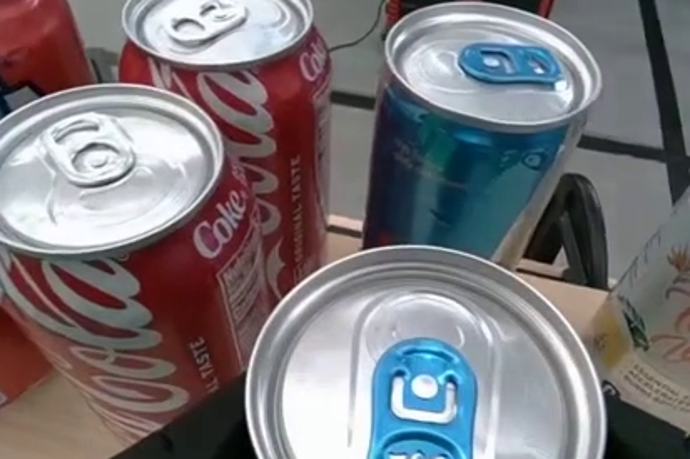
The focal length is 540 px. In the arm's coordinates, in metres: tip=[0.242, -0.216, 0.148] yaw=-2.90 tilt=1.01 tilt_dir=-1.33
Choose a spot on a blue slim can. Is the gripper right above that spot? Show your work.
Blue slim can: at (485, 129)
Where the gripper would land: (409, 387)
Offset right in the picture ≈ 0.017 m
Offset up in the picture ≈ 0.048 m
Picture right, in the arm's axes = (cos(yaw), sin(yaw)) = (cos(-2.90), sin(-2.90)) = (-0.971, -0.239)
Picture up, in the arm's axes = (-sin(yaw), cos(yaw)) = (0.239, -0.971)
Move = offset right * picture right + offset up * picture up = 0.017 * (-0.971, -0.239) + 0.048 * (0.239, -0.971) = (-0.005, -0.051) m
Target = tip + move = (0.242, -0.216) + (-0.005, -0.051) = (0.237, -0.267) m
Distance to move = sqrt((-0.005)^2 + (-0.051)^2) = 0.051 m
Lined up (within 0.02 m)? 0.051 >= 0.02, so no
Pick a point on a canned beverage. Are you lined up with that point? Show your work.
Canned beverage: at (425, 409)
Where the gripper would land: (409, 387)
Offset right in the picture ≈ 0.000 m
Offset up in the picture ≈ -0.017 m
Picture right, in the arm's axes = (cos(yaw), sin(yaw)) = (cos(-2.90), sin(-2.90)) = (-0.971, -0.239)
Picture up, in the arm's axes = (-sin(yaw), cos(yaw)) = (0.239, -0.971)
Move = offset right * picture right + offset up * picture up = 0.000 * (-0.971, -0.239) + (-0.017) * (0.239, -0.971) = (-0.004, 0.017) m
Target = tip + move = (0.242, -0.216) + (-0.004, 0.017) = (0.238, -0.199) m
Distance to move = sqrt((-0.004)^2 + 0.017^2) = 0.017 m
Lined up (within 0.02 m)? 0.017 < 0.02, so yes
